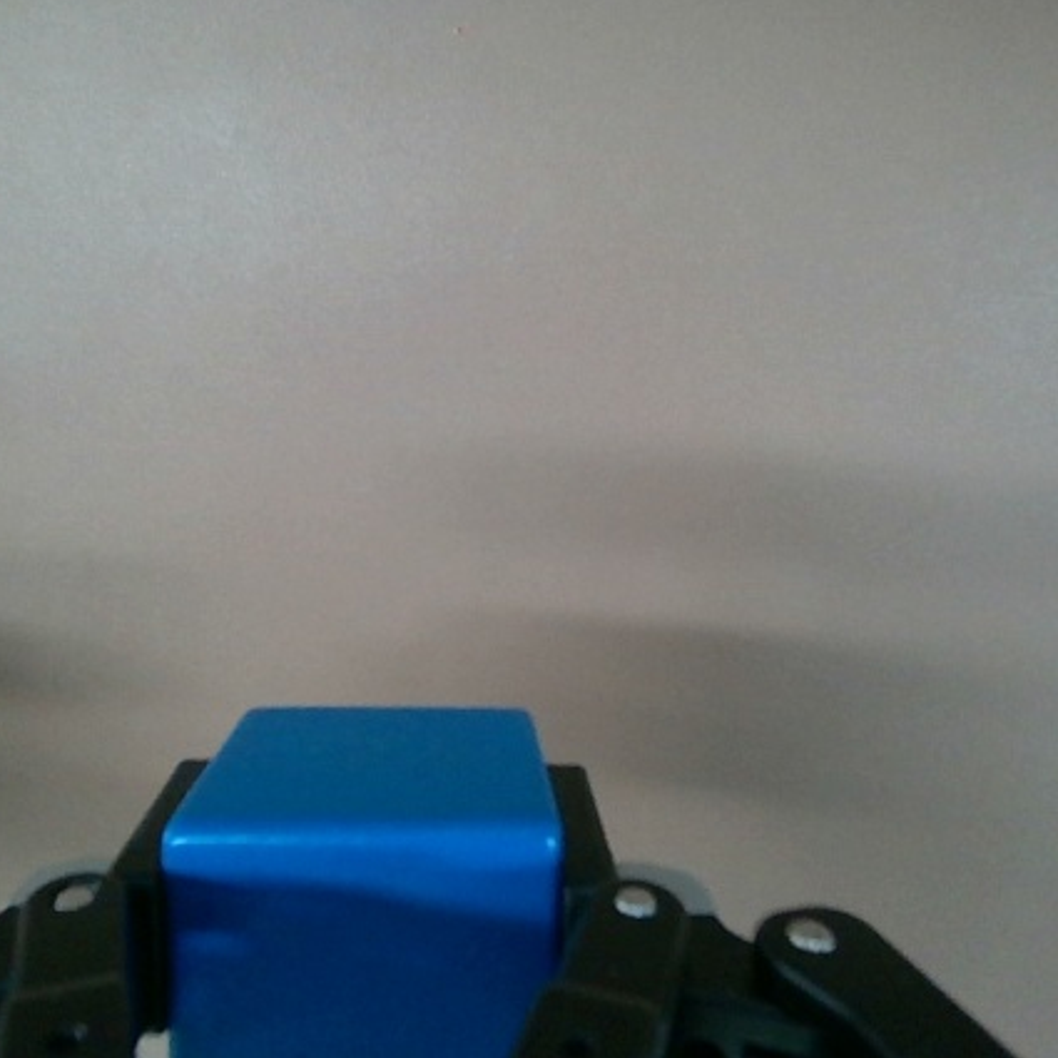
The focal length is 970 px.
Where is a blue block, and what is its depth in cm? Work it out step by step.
Pixel: (364, 855)
Opposite edges: (168, 883), (558, 883)
Size in pixels = 558 − 168 = 390 px
Real size ≈ 5.0 cm
Depth = focal length × real size ÷ size in pixels = 970 × 5.0 ÷ 390 = 12.4 cm
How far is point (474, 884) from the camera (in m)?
0.120
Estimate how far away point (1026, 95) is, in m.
0.300
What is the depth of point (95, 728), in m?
0.354
